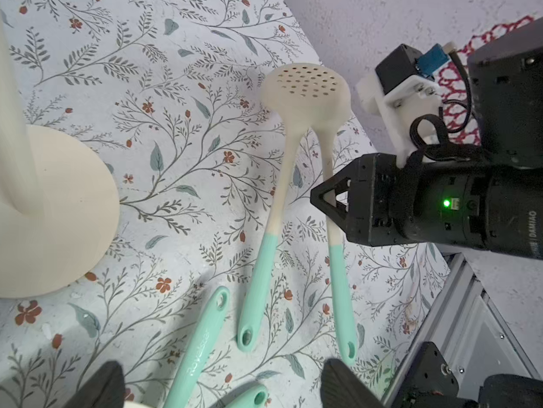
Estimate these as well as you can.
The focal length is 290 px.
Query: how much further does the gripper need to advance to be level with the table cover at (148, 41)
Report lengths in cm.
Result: 33.5
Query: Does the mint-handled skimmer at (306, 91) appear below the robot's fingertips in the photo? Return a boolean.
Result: False
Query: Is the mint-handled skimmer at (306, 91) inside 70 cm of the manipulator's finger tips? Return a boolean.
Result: True
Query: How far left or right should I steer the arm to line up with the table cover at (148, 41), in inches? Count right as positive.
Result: -3.9
